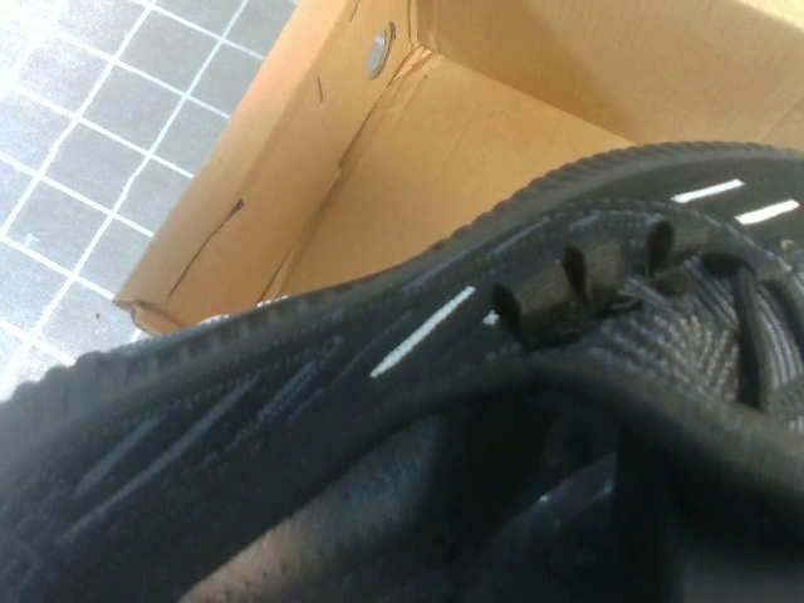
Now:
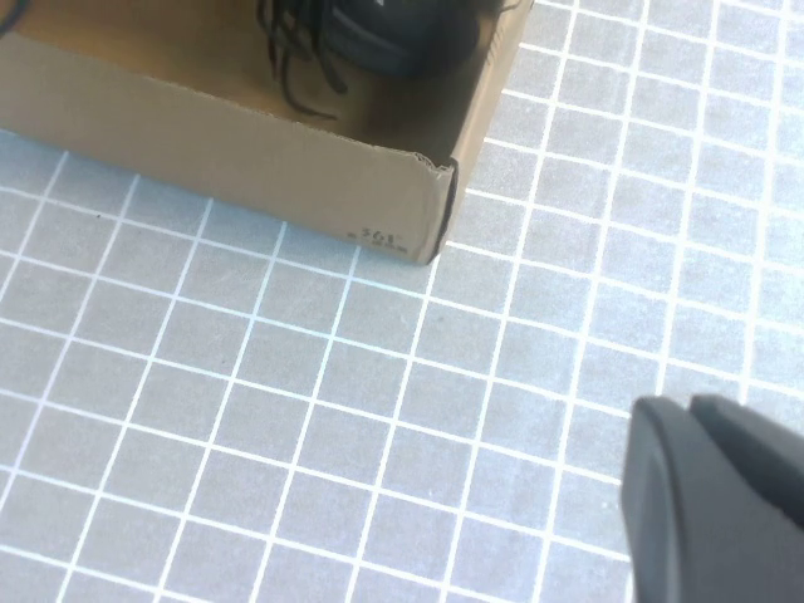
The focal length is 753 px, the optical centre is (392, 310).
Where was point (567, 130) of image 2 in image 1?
out of view
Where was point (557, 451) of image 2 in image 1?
out of view
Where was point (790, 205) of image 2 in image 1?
out of view
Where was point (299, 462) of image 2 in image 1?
out of view
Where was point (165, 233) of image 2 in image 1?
out of view
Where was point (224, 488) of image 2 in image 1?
out of view
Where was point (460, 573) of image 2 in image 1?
out of view
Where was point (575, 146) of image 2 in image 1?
out of view
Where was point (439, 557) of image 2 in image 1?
out of view
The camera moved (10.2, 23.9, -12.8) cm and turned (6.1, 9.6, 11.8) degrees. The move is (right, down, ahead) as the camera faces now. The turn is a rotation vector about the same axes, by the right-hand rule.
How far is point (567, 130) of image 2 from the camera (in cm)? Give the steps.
Match in image 1: out of view, so can't triangulate
Depth ≈ 50.1 cm
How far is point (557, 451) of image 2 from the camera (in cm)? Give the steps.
Match in image 1: out of view, so can't triangulate
Depth ≈ 43.0 cm
